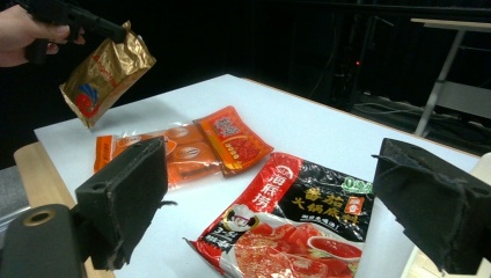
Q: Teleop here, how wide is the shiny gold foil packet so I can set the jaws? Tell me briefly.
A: 9 cm, roughly.
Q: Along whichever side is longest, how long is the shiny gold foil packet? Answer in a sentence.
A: It's about 19 cm long.
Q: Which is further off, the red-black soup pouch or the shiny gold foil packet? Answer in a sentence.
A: The shiny gold foil packet is more distant.
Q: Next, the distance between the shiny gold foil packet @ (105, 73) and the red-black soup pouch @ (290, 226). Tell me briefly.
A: Just about 39 cm.
